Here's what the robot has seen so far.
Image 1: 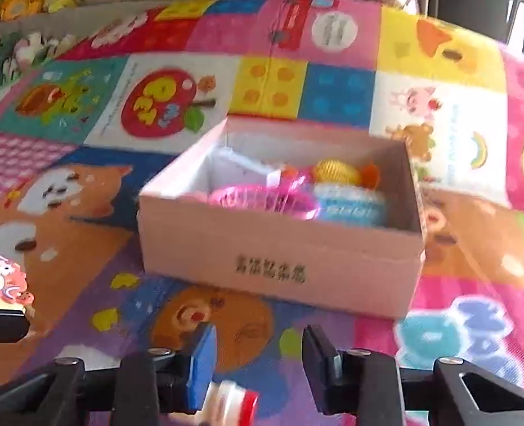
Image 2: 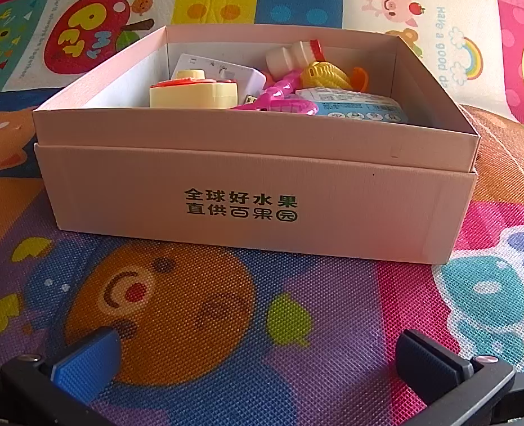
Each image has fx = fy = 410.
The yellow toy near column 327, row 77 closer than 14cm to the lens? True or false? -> false
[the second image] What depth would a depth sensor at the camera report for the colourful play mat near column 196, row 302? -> 17.4cm
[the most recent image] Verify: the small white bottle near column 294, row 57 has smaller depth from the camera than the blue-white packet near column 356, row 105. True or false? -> false
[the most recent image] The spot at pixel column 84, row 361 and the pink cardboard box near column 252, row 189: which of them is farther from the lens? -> the pink cardboard box near column 252, row 189
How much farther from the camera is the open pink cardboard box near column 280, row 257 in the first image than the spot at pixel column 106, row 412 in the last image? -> 15.5cm
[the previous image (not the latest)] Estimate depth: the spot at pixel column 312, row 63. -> 60.1cm
